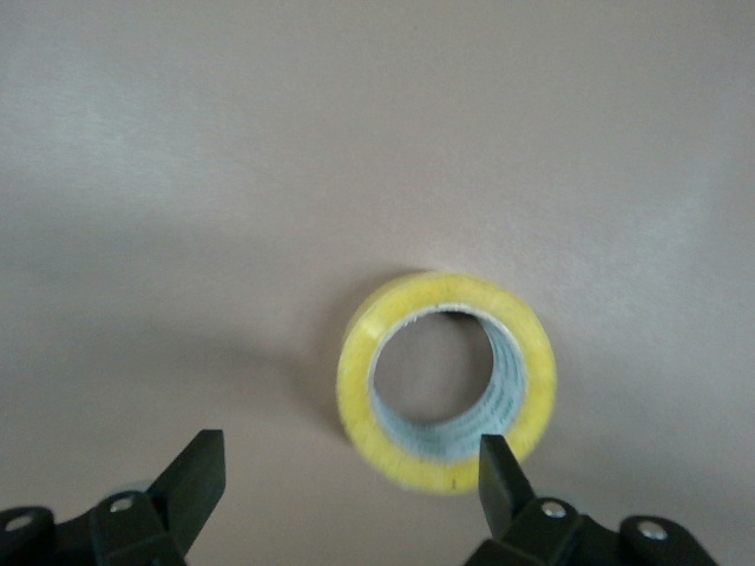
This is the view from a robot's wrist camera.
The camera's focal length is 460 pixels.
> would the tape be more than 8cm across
yes
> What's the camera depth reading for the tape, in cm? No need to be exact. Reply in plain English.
The depth of the tape is 23cm.
